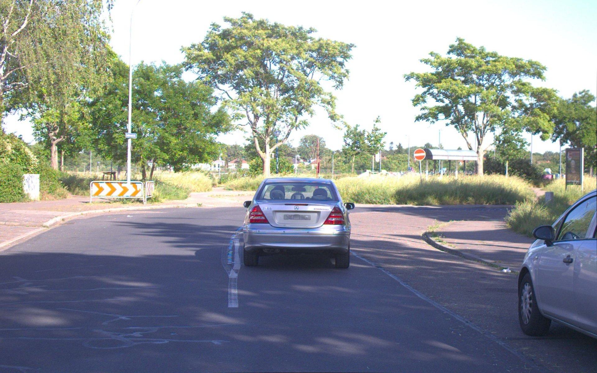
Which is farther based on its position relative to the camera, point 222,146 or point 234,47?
point 234,47

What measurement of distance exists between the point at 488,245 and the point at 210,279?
30.6ft

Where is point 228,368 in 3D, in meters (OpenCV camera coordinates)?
(-0.52, 1.43, 8.23)

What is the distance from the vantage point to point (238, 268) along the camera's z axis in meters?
16.6

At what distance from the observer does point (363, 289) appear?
1401 centimetres

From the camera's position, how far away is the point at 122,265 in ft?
56.0

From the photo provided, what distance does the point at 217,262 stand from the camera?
17747 millimetres

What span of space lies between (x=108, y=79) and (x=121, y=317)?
37.5 metres

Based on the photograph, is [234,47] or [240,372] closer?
[240,372]

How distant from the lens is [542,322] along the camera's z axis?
976cm

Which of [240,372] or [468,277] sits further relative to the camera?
[468,277]

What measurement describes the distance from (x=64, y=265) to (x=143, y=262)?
4.35 feet

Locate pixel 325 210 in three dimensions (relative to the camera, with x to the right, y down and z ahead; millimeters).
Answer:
(422, 412, 15677)

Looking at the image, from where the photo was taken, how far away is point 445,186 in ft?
177

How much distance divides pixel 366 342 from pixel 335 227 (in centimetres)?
612

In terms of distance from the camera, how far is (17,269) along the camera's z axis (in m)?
16.3

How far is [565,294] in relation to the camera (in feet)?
29.8

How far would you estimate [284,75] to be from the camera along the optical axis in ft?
238

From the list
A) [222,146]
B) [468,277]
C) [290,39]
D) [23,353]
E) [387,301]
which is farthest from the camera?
[290,39]

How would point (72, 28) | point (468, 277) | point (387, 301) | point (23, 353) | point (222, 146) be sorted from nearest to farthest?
point (23, 353), point (387, 301), point (468, 277), point (72, 28), point (222, 146)

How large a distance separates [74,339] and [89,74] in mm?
33809

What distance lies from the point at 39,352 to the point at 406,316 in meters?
4.22

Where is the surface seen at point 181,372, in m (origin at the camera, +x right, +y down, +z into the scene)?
(-0.87, 1.43, 8.05)
